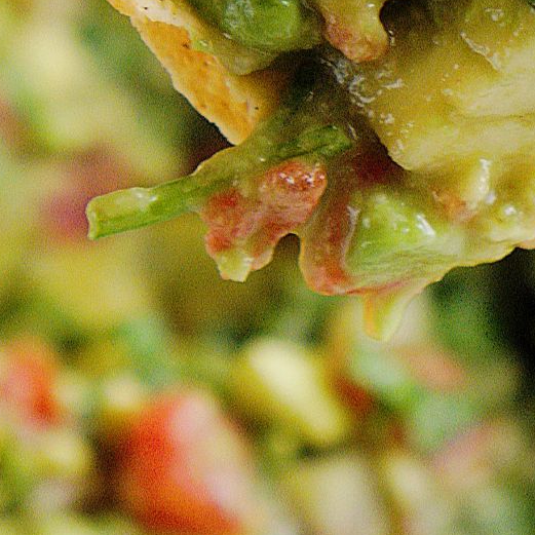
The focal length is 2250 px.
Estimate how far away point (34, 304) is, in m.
0.251
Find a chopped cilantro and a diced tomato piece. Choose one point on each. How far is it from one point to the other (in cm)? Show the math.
Chopped cilantro: at (222, 168), depth: about 15.2 cm
Diced tomato piece: at (187, 470), depth: about 23.2 cm
Gap in the image plane: about 3.7 cm
Depth gap = 23.2 - 15.2 = 8.0 cm
Total distance = sqrt(gap in the image plane^2 + depth gap^2) = sqrt(3.7^2 + 8.0^2) = 8.8 cm
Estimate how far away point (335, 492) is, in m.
0.239
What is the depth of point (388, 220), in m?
0.152
